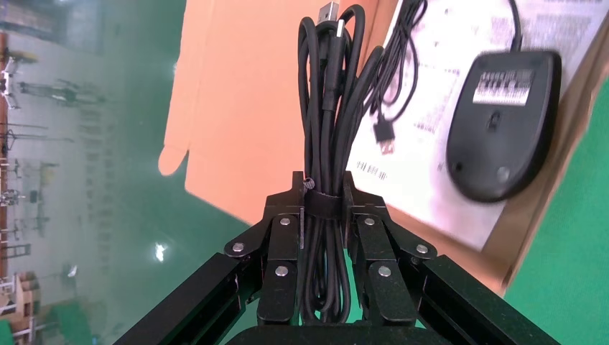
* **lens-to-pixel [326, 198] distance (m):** 0.147
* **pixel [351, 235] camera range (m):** 0.131
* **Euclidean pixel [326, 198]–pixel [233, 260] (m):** 0.060
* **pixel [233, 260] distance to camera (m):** 0.100
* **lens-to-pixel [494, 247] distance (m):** 0.238
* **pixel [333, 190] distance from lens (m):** 0.150
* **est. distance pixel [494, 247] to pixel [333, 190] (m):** 0.166
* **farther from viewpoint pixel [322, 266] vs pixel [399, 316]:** pixel [322, 266]
